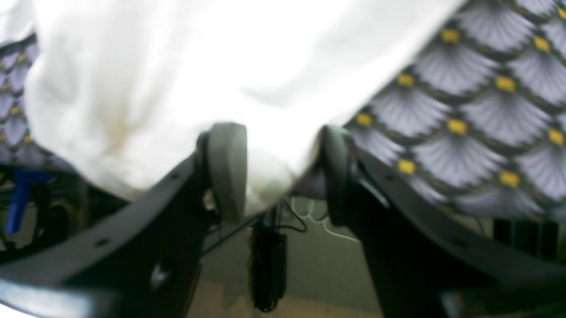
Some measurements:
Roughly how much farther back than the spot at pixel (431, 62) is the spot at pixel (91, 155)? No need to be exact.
3 centimetres
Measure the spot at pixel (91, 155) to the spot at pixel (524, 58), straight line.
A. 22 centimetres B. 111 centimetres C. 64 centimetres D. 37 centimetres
A. 22 centimetres
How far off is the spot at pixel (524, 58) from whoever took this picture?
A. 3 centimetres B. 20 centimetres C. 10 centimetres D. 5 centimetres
C. 10 centimetres
